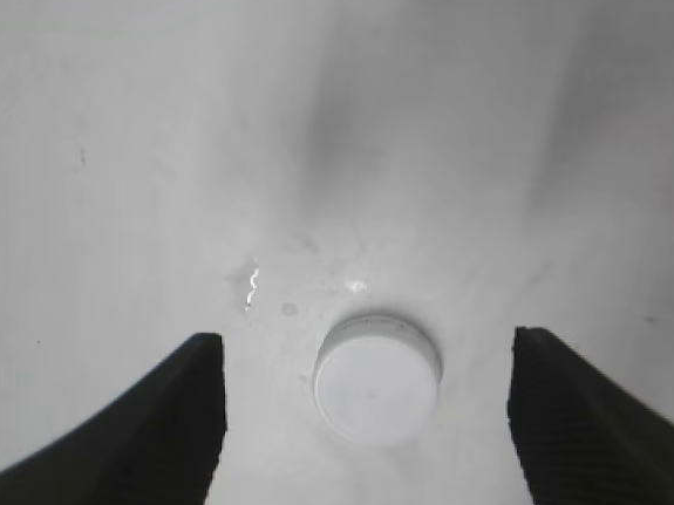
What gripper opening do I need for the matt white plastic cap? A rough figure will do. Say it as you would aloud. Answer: thirty-seven millimetres
